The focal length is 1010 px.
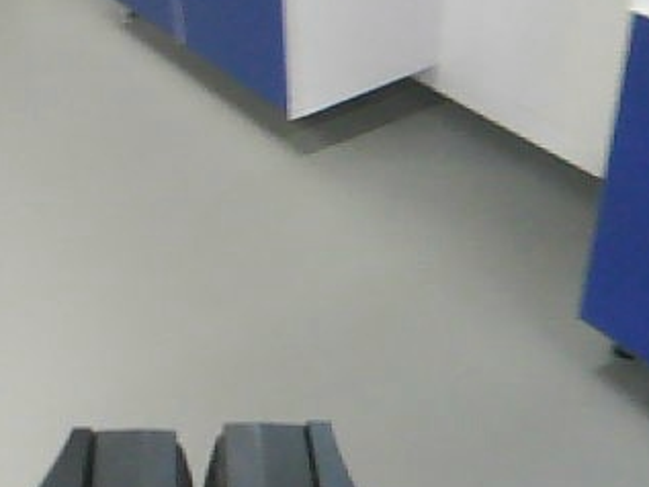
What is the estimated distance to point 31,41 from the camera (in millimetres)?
2257

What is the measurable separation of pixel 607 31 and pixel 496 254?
369 mm

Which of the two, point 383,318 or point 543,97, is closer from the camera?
point 383,318

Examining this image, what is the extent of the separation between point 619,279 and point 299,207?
23.41 inches

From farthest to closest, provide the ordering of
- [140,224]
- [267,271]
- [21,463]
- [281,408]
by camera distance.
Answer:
[140,224] > [267,271] > [281,408] > [21,463]

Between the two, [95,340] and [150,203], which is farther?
[150,203]

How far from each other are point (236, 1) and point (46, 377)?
78.7cm

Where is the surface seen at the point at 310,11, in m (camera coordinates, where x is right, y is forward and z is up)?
(-0.024, 1.675, 0.384)

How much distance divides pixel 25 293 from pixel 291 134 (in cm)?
61.8

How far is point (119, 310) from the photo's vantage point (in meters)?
1.489

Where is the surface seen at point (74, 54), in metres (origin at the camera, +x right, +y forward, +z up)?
(-0.555, 2.202, 0.424)

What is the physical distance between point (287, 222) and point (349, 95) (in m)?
0.300

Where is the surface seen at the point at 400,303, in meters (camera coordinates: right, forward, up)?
(0.108, 1.486, -0.087)

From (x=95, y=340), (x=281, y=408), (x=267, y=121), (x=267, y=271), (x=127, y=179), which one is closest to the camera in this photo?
(x=281, y=408)

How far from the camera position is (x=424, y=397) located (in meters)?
1.334

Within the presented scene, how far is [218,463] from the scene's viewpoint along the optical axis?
110 millimetres

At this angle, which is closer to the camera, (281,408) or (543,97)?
(281,408)

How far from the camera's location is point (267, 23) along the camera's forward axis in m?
1.739

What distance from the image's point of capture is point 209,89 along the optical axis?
2060 millimetres

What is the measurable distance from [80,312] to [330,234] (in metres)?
0.418

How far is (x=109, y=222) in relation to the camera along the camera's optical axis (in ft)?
5.489

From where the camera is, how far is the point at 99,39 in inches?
88.96

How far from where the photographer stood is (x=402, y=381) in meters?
1.359
